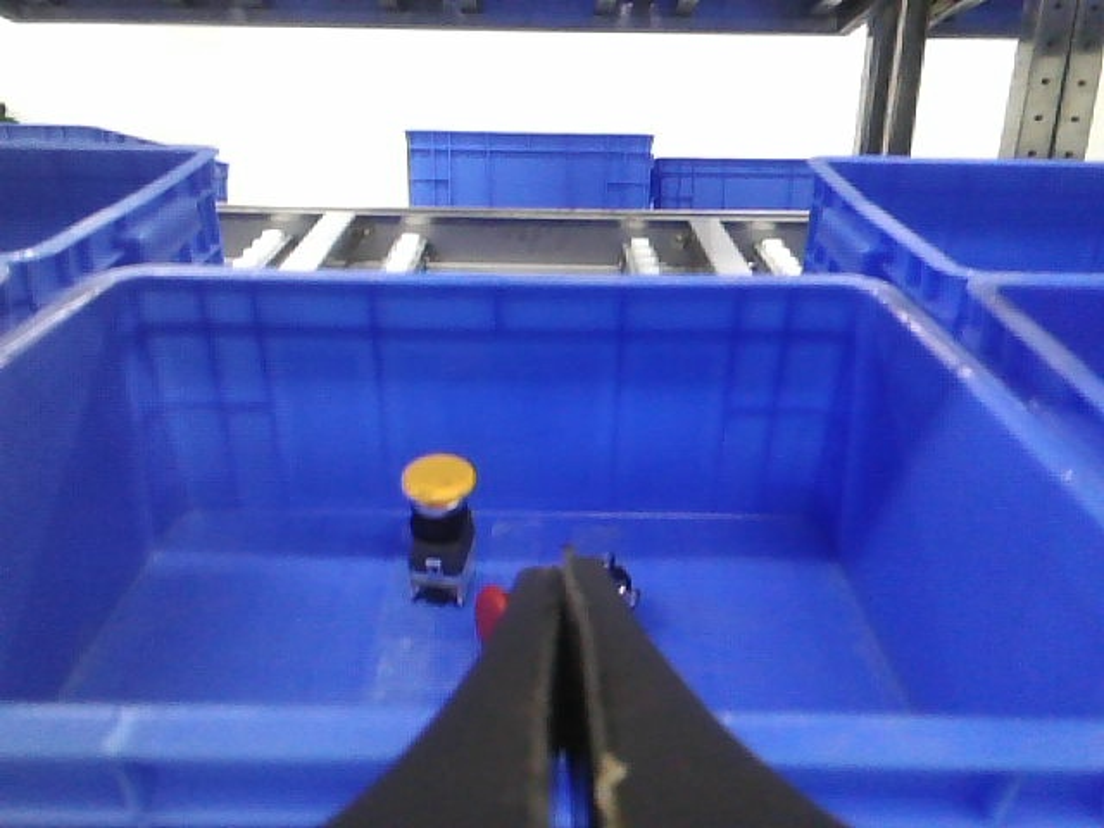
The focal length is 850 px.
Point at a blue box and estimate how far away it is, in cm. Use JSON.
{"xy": [457, 168], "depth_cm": 150.0}
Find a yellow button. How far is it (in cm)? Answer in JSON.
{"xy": [439, 482], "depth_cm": 43.7}
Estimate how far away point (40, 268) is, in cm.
49.1
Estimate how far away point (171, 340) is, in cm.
47.7
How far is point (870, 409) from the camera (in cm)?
45.7
